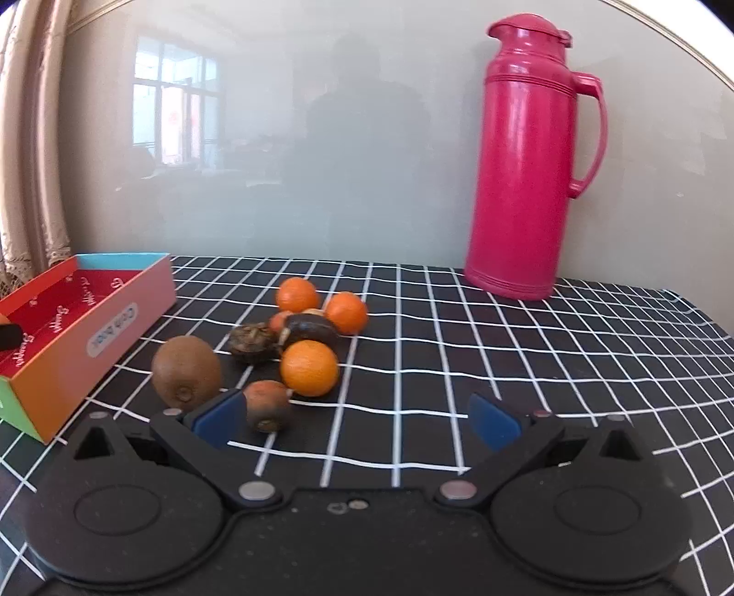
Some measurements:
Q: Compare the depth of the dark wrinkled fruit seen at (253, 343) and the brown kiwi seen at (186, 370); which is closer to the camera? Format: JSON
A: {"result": "brown kiwi"}
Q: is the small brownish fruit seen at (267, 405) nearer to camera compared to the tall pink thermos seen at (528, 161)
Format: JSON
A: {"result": true}
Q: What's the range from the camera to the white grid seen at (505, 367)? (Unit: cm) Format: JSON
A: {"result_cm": 27.5}
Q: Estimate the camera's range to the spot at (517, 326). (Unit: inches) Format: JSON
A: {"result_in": 13.5}
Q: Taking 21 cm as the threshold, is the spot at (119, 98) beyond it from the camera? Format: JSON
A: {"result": true}
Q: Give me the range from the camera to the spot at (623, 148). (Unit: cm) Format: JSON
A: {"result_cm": 40.1}
